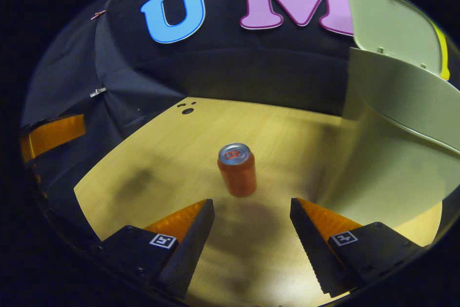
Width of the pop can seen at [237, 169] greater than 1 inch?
yes
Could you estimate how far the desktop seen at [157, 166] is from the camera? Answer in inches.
14.8 inches from the camera.
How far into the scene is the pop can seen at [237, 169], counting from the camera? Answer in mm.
Depth: 228 millimetres.
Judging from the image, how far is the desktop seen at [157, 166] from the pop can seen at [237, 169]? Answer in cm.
About 28.4 centimetres.
